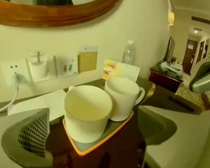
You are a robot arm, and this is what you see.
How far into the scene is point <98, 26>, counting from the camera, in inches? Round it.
11 inches.
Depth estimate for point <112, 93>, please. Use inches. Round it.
6 inches.
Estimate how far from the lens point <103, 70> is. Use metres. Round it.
0.43 metres.
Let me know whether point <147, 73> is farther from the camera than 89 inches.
No.
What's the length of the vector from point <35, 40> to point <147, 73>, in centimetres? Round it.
121 centimetres.
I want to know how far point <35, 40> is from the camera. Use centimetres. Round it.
16 centimetres.
